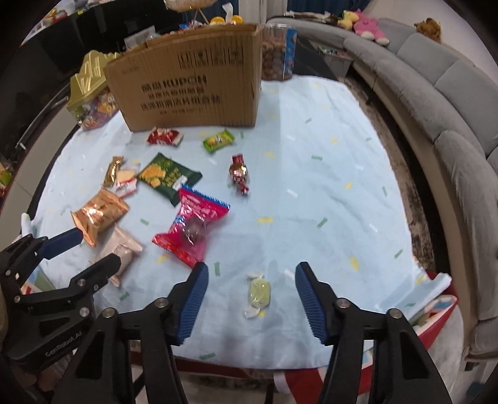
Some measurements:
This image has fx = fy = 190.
(1) What's the minimum gripper opening that fits around the small pale green candy located at (260, 288) in centimeters? Number only.
Solution: 1.9
(2) What's the depth of the small pale green candy located at (260, 288) in this frame in centimeters? Number only.
Solution: 16.9
